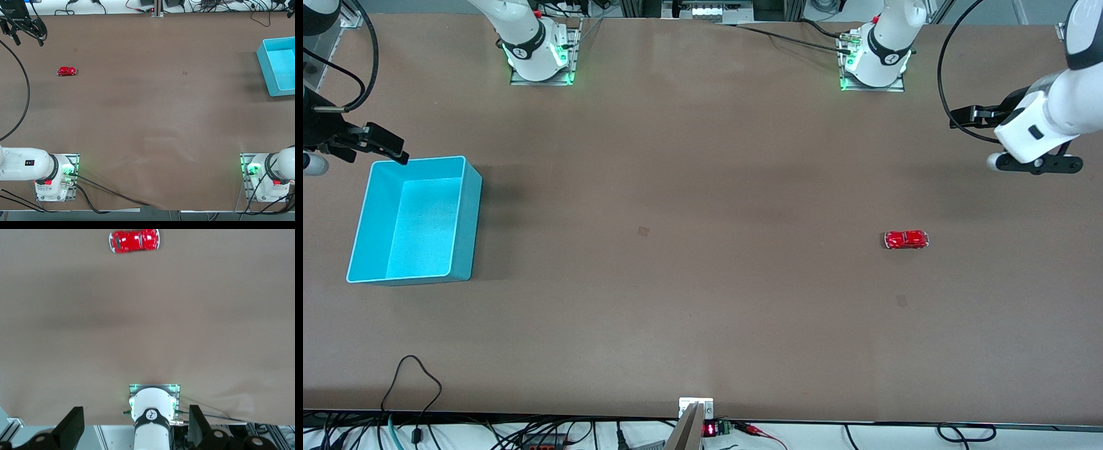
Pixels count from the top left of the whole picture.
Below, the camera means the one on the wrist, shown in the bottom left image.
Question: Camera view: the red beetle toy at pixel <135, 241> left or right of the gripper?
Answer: Left

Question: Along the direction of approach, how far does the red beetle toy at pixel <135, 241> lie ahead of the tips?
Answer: About 26.7 cm

